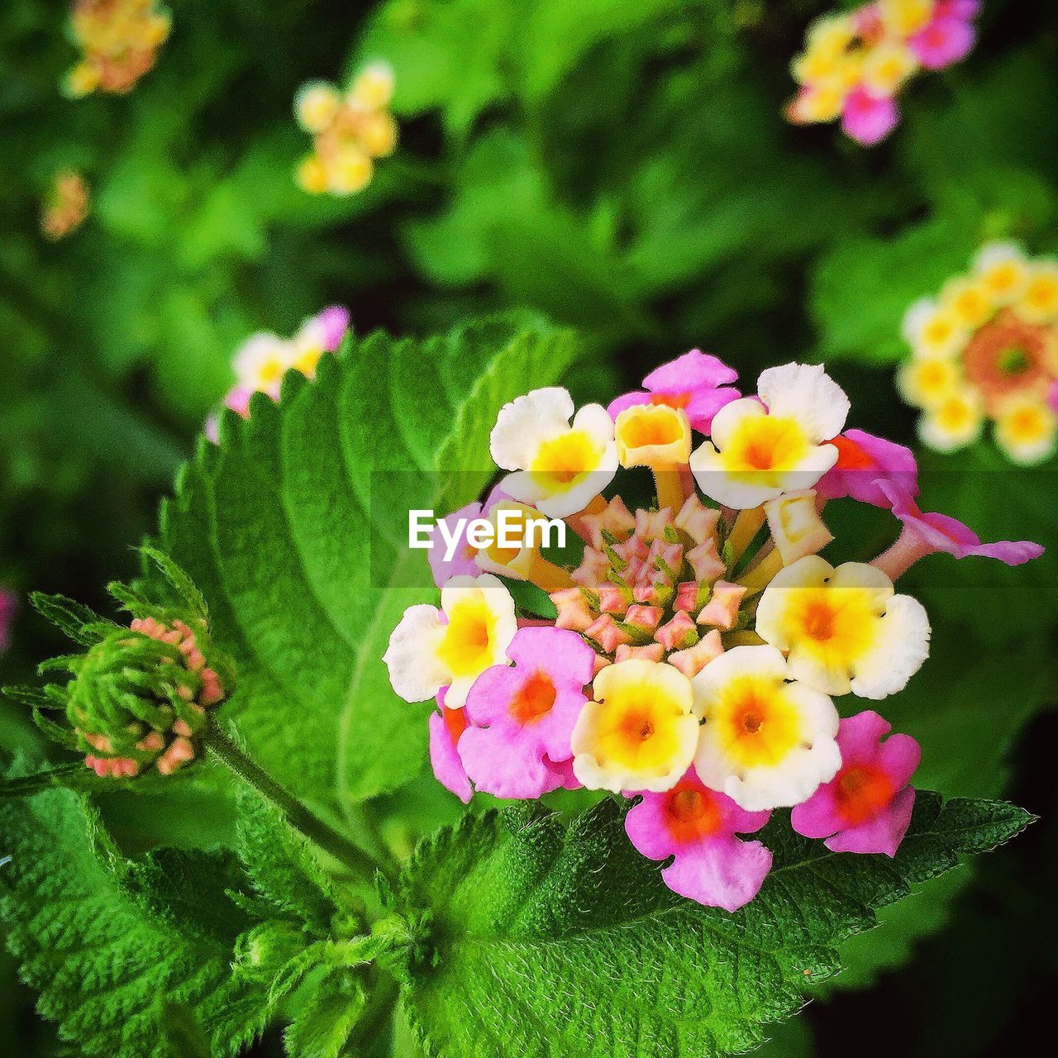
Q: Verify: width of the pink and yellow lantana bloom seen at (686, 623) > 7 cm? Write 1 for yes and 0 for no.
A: 0
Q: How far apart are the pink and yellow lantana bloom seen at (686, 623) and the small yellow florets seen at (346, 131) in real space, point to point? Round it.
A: 11 cm.
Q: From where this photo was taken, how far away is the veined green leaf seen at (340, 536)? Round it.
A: 11 cm.
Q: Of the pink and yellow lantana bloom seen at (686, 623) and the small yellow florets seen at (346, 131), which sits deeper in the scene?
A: The small yellow florets.
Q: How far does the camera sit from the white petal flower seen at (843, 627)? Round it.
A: 8 cm.
